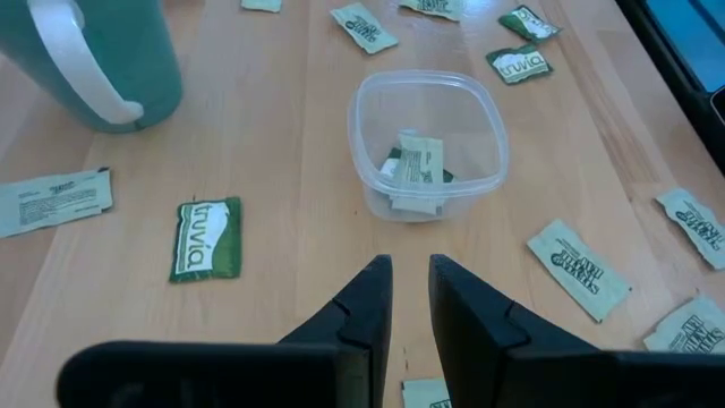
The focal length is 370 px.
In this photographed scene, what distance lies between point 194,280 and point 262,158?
0.299 feet

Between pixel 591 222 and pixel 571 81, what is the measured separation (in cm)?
14.5

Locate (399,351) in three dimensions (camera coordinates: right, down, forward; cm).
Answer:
(1.8, 7.8, 19.8)

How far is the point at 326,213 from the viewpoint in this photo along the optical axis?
9.24 inches

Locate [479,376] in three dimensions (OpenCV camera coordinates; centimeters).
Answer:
(2.1, 3.1, 6.7)

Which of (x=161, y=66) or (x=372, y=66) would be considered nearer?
(x=161, y=66)

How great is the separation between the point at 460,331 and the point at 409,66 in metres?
0.28

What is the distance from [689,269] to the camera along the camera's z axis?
24.0cm

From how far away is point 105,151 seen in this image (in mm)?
242

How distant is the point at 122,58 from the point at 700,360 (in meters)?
0.26

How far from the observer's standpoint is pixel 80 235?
8.34 inches

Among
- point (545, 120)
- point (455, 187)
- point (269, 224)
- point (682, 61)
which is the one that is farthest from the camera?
point (682, 61)

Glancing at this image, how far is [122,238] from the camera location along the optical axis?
0.21 meters

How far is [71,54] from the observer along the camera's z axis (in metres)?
0.16

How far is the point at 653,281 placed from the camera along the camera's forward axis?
233 millimetres

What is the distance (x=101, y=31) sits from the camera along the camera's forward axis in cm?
18.7

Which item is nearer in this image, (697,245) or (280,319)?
(280,319)

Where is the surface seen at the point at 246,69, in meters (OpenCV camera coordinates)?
(-0.095, -0.110, 0.291)

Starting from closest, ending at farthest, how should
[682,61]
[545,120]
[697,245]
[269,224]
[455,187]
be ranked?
[455,187] → [269,224] → [697,245] → [545,120] → [682,61]

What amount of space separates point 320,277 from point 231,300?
0.05m

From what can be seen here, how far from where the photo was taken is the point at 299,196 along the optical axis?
0.783ft

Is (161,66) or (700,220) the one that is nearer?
(161,66)

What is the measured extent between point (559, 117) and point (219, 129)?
26.6cm
